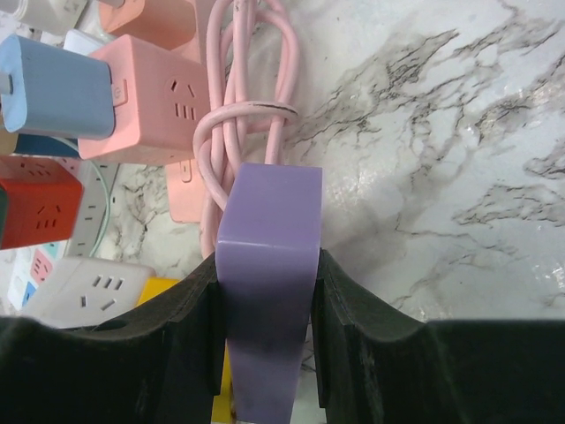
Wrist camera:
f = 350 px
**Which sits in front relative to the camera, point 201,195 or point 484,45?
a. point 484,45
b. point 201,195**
a

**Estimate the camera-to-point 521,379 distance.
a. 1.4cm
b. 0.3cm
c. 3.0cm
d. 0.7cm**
c

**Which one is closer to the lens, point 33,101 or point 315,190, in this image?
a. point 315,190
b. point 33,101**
a

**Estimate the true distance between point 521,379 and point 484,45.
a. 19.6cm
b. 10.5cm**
a

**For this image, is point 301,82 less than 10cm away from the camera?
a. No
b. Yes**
a

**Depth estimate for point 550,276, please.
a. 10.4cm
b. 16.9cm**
b

